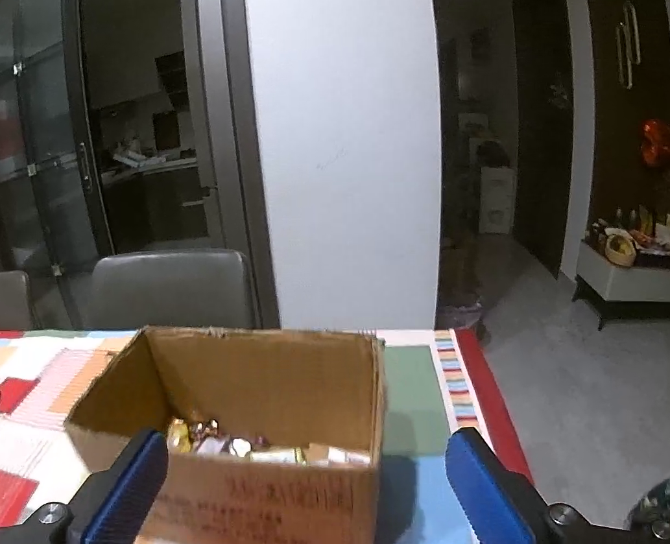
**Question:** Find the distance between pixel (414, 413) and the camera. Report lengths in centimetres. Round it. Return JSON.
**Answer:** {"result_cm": 45}

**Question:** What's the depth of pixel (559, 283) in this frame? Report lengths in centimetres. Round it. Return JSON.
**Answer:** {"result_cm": 241}

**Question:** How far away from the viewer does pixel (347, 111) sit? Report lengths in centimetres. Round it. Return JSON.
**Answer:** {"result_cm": 121}

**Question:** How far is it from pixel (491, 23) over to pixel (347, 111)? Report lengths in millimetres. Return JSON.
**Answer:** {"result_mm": 2741}

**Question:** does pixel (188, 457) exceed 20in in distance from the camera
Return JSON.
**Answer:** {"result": false}

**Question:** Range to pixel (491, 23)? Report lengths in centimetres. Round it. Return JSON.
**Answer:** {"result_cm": 286}

